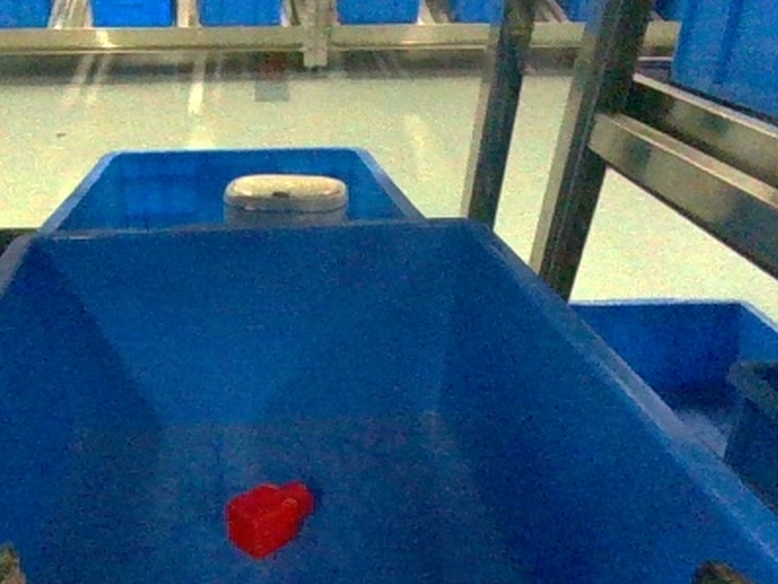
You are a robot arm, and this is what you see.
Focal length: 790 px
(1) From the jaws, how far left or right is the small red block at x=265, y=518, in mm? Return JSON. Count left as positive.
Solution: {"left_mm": 26}
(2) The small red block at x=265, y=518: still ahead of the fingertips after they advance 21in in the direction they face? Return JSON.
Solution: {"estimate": false}
